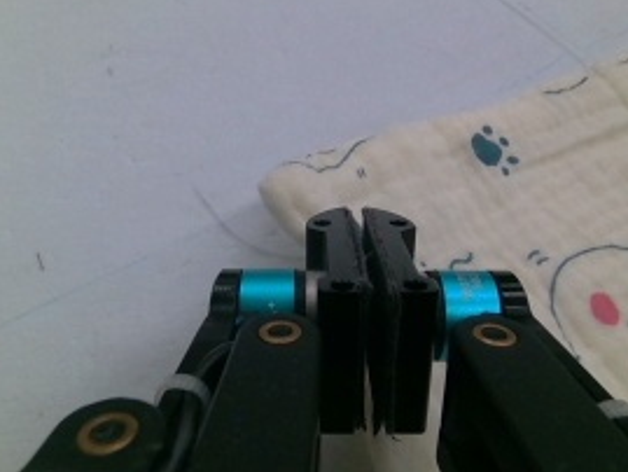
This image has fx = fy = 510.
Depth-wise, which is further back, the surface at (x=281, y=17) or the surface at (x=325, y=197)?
surface at (x=281, y=17)

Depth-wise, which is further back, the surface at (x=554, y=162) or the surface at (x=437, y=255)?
surface at (x=554, y=162)

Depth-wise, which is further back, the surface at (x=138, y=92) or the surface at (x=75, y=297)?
surface at (x=138, y=92)

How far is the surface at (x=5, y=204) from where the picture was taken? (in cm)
13.1

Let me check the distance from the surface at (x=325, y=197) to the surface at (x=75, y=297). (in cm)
6.4

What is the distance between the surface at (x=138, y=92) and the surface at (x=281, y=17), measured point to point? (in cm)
6.1

